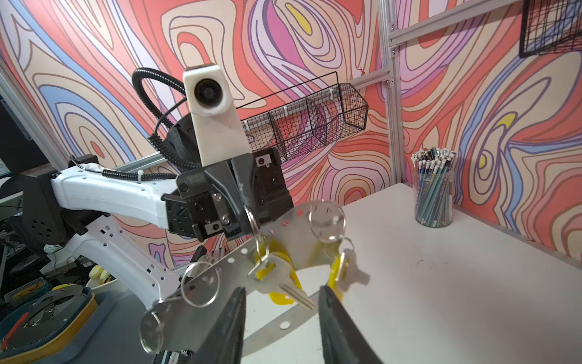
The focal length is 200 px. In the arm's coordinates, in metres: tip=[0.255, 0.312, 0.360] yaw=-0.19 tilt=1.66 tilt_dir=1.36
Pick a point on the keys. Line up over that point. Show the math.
Keys: at (273, 272)
Where the gripper would land: below the picture
Error right in the picture ≈ -0.003 m
Error up in the picture ≈ 0.021 m
Picture right, in the arm's axes = (cos(yaw), sin(yaw)) = (cos(-0.19), sin(-0.19)) = (0.982, -0.189)
Picture up, in the arm's axes = (-sin(yaw), cos(yaw)) = (0.189, 0.982)
Move = error right × picture right + error up × picture up = -0.003 × (0.982, -0.189) + 0.021 × (0.189, 0.982) = (0.001, 0.021) m
Goal = tip + move = (0.255, 0.312) + (0.001, 0.021) = (0.256, 0.333) m
Length of the move = √(0.001² + 0.021²) = 0.021 m
Lined up before moving (within 0.02 m)? 0.021 ≥ 0.02, so no
